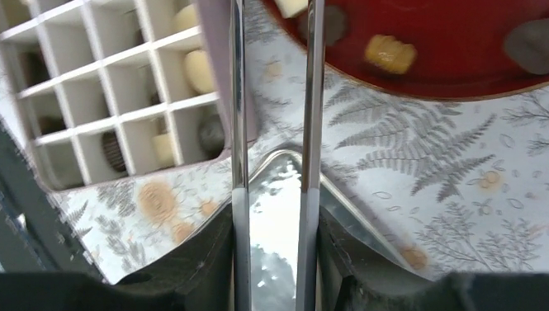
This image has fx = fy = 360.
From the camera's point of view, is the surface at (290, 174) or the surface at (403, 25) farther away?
surface at (290, 174)
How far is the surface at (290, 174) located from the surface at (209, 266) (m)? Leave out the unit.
0.205
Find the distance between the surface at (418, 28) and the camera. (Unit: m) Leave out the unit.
0.242
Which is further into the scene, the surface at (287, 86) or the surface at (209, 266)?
surface at (287, 86)
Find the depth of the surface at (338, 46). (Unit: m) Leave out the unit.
0.251
